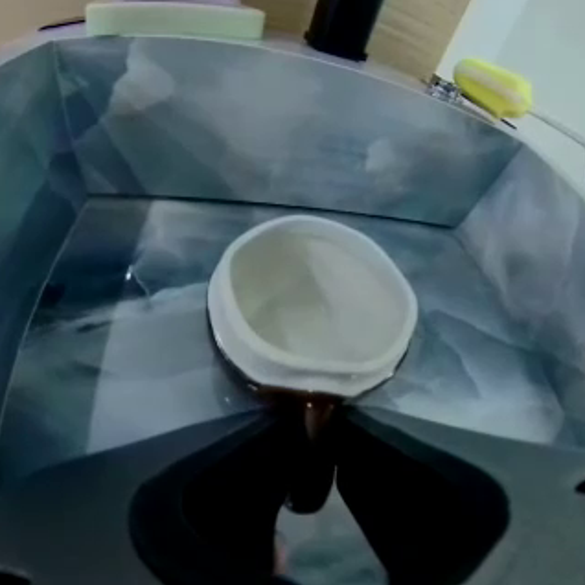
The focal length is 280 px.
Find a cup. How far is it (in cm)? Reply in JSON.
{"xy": [311, 297], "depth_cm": 16.1}
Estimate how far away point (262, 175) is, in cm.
22.6
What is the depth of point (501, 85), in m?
0.23
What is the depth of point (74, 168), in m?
0.17
